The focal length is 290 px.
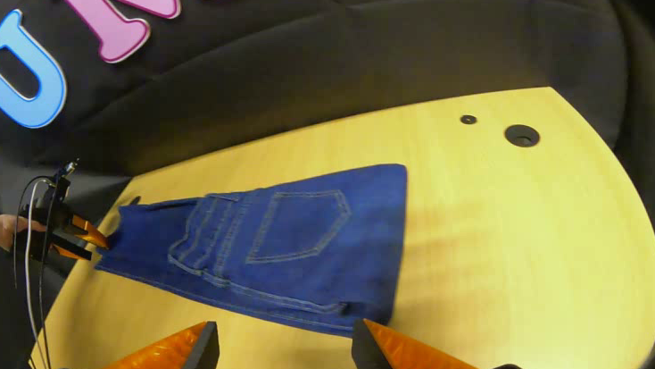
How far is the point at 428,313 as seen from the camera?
0.241m

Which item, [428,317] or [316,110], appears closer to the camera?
[428,317]

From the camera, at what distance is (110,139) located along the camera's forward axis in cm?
54.0

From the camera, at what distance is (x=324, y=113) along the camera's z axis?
0.527m

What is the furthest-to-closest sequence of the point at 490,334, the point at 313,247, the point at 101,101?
the point at 101,101
the point at 313,247
the point at 490,334

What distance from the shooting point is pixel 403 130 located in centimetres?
46.5

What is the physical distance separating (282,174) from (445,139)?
277 mm

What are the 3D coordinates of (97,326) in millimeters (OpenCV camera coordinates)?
(-422, 304, 343)

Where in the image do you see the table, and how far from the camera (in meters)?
[506,250], 0.259 meters

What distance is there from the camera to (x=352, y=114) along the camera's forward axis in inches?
20.96

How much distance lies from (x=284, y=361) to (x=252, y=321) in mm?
69

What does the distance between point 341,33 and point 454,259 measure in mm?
369

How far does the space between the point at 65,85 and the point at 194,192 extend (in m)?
0.407

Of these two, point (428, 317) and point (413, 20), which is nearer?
point (428, 317)

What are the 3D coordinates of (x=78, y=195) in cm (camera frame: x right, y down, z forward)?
(-82.7, 2.4, 68.9)

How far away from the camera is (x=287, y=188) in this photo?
421 mm

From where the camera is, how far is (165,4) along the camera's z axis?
0.956 feet

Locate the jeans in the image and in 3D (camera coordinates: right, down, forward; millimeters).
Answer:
[274, 241], at (-68, 84, 358)

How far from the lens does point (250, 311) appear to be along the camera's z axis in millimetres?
292
